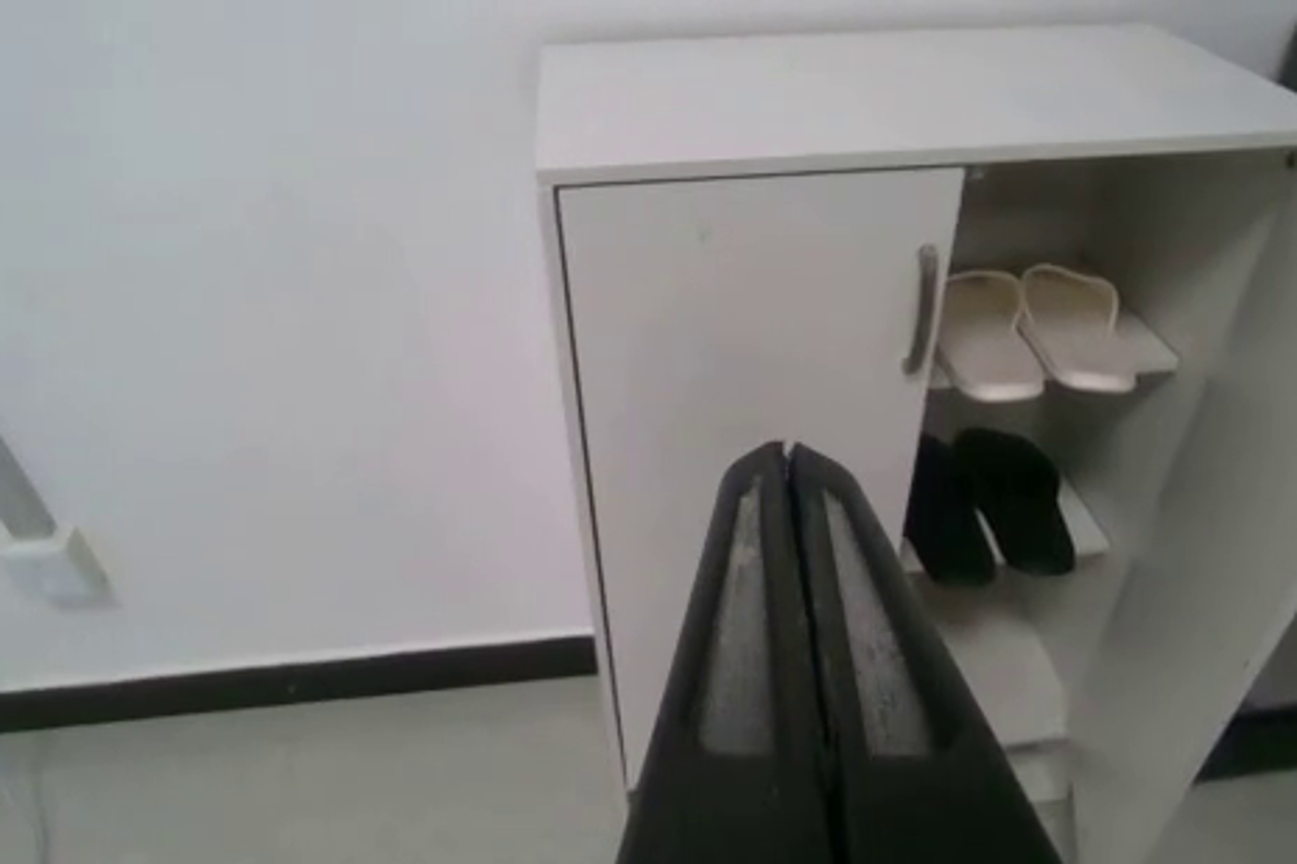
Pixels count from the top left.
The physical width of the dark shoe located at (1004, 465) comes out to 0.077 m.
